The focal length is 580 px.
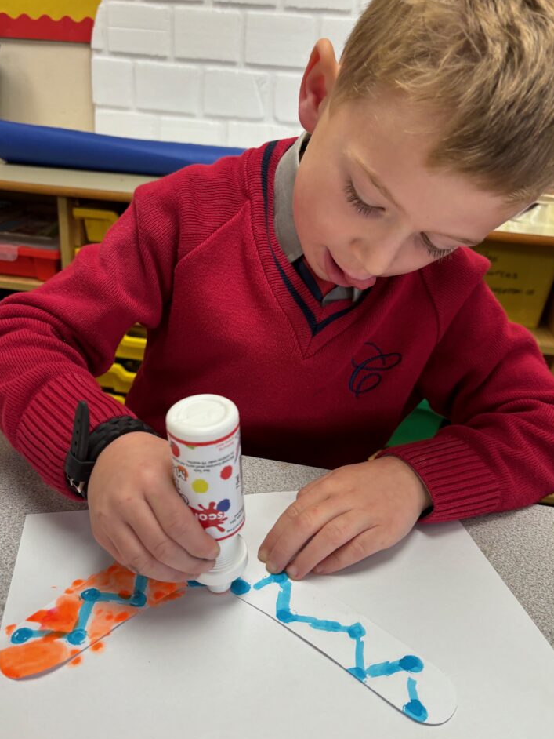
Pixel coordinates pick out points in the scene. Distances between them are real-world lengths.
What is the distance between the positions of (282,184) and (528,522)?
433 mm

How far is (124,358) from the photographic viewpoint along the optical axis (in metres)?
1.55

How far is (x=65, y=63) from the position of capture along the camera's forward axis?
1.64 meters

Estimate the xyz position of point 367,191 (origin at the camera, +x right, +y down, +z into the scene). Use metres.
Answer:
(0.07, -0.14, 0.46)

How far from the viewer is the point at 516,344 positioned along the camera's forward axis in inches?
28.4

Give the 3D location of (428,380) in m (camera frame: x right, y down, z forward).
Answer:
(0.20, 0.02, 0.78)

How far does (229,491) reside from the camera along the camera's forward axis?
375mm

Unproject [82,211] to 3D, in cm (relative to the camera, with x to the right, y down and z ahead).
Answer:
(-46, -37, 135)

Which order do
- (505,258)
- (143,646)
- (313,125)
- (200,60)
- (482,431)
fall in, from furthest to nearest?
(200,60) > (505,258) > (482,431) > (313,125) > (143,646)

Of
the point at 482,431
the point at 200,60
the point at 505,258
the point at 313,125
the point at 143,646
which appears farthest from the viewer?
the point at 200,60

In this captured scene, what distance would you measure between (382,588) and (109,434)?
26 cm

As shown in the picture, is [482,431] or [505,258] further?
[505,258]

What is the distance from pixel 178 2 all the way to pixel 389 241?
1400mm

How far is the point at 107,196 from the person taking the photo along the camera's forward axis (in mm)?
1279

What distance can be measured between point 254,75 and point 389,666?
1.55 meters

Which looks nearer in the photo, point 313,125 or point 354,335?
point 313,125

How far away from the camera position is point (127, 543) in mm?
427

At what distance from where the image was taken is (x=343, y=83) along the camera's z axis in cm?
48

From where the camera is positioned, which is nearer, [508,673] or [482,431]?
[508,673]

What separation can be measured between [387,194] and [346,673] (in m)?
0.35

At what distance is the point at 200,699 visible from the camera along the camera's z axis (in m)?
0.36

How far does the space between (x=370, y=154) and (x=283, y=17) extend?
1.30m

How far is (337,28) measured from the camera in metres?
1.51
